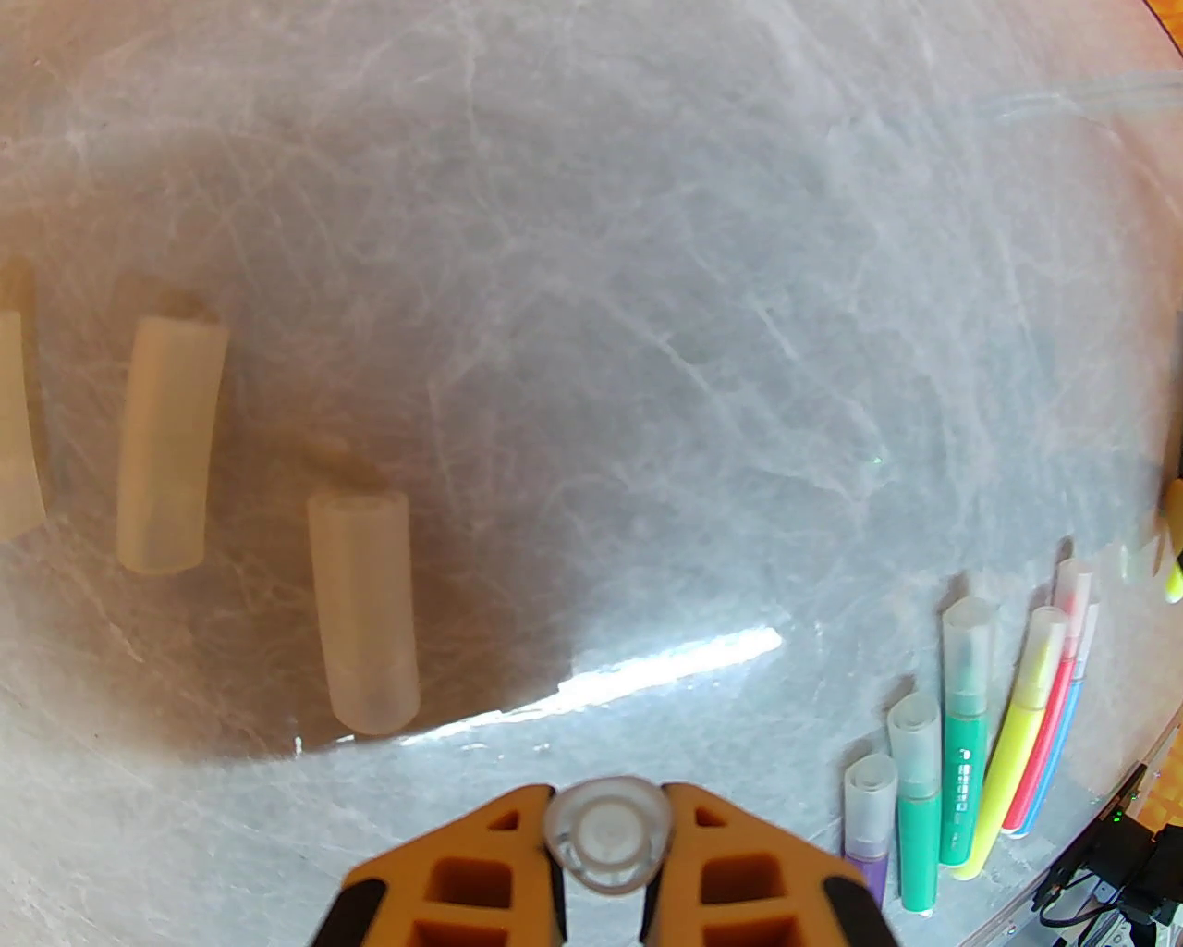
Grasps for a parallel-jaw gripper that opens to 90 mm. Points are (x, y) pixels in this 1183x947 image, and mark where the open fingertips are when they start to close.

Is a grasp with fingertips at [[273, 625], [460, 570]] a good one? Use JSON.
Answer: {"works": true}

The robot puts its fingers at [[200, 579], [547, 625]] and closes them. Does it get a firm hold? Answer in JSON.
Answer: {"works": false, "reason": "blocked"}

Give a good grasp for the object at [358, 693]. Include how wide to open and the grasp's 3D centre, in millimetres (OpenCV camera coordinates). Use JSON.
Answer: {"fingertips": [[254, 613], [477, 598]], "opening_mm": 37, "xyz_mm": [-36, 17, 93]}

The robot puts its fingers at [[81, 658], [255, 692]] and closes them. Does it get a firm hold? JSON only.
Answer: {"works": false, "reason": "misses"}

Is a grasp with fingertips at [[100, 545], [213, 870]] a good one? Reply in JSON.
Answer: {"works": false, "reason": "slips"}

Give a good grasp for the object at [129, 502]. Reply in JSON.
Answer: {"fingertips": [[80, 424], [274, 461]]}

